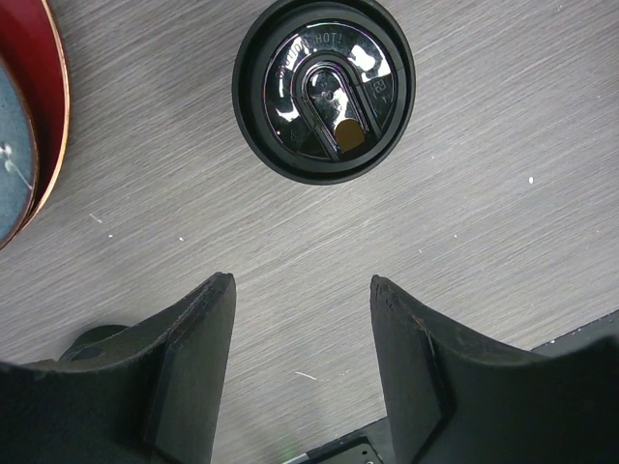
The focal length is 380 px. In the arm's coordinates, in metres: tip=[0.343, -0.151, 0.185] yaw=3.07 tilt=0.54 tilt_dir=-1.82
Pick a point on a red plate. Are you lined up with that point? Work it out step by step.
Red plate: at (31, 45)
Going straight down, the gripper lands at: (281, 185)
Gap right in the image ≈ -0.160 m
Gap up in the image ≈ 0.099 m
Image right, in the arm's axes = (cos(yaw), sin(yaw)) = (cos(3.07), sin(3.07)) = (-0.997, 0.072)
Image up, in the arm's axes = (-sin(yaw), cos(yaw)) = (-0.072, -0.997)
Move = gap right * image right + gap up * image up = -0.160 * (-0.997, 0.072) + 0.099 * (-0.072, -0.997) = (0.152, -0.110) m
Target = tip + move = (0.343, -0.151) + (0.152, -0.110) = (0.495, -0.261) m
Distance to move = sqrt(0.152^2 + (-0.110)^2) = 0.188 m
Lined up (within 0.02 m)? 0.188 >= 0.02, so no
